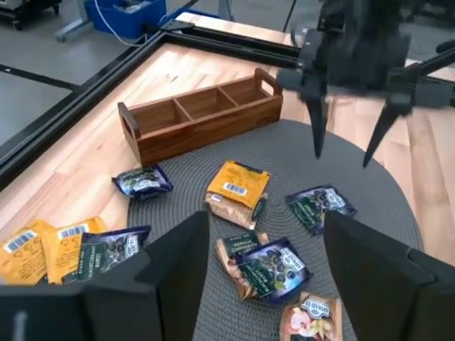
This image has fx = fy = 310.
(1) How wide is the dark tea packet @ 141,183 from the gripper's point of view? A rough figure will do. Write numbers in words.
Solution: Six centimetres.
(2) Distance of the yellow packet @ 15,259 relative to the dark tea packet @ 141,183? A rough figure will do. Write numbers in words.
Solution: Fifteen centimetres.
